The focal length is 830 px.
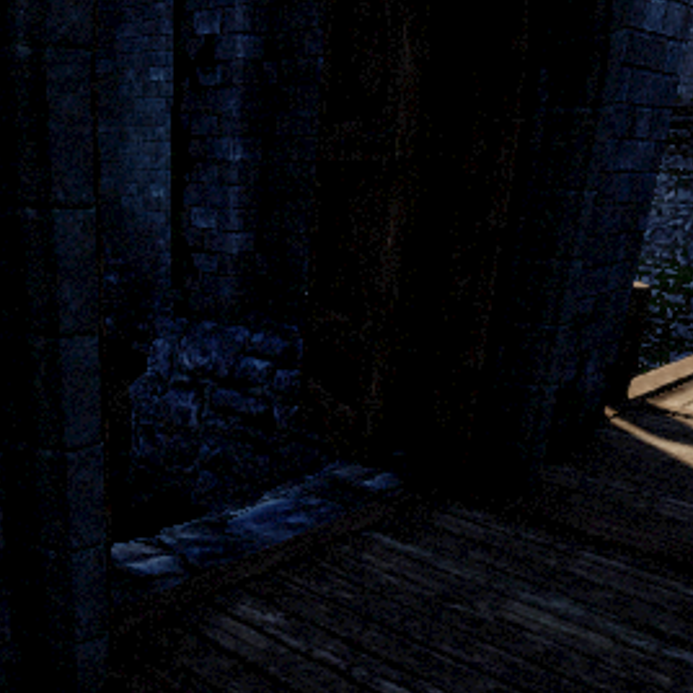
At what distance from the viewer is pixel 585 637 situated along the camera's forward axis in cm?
374

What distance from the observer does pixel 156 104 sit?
12.2m

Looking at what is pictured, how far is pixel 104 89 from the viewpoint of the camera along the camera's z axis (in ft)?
41.5

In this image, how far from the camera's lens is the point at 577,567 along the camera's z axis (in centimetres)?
445

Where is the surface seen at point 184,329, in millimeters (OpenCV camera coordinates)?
(-1523, -130, 7781)

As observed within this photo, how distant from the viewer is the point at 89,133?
7.87ft

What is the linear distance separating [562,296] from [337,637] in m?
2.51

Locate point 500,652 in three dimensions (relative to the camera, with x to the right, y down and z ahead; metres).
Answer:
(0.66, 1.32, 3.53)

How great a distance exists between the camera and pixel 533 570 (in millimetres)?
4364

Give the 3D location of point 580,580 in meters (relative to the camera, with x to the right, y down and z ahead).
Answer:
(1.17, 1.21, 4.30)

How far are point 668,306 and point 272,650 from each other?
90.7 feet

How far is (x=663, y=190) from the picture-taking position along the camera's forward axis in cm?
2890

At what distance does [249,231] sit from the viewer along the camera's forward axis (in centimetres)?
760

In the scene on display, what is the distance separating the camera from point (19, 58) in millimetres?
2280
